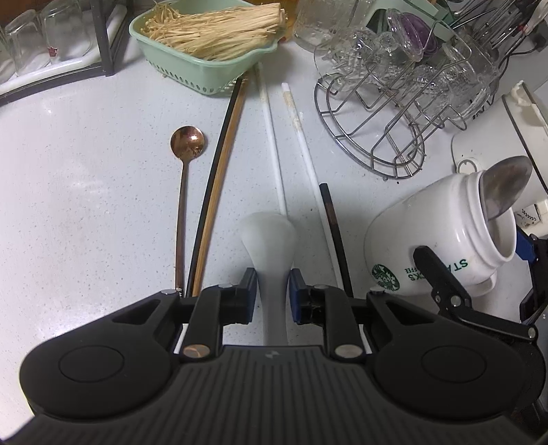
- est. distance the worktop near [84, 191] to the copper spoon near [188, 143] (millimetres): 103
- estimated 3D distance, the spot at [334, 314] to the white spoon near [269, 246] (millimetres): 94
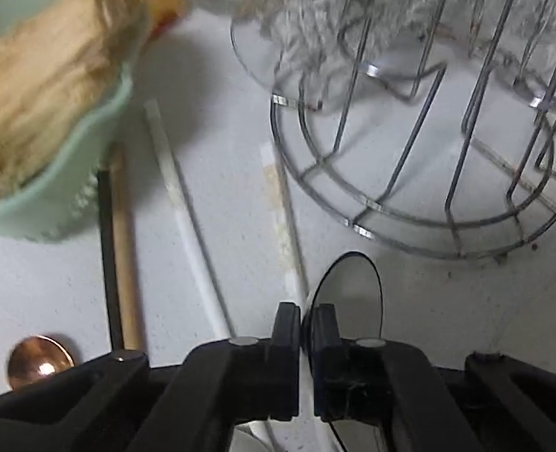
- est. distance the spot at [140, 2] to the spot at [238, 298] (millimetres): 137
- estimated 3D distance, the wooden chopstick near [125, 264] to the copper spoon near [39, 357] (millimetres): 56
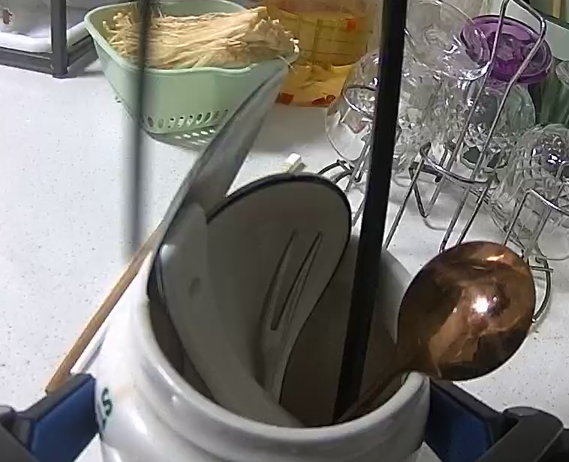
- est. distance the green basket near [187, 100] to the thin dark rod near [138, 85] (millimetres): 34
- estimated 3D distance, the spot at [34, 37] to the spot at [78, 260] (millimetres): 280
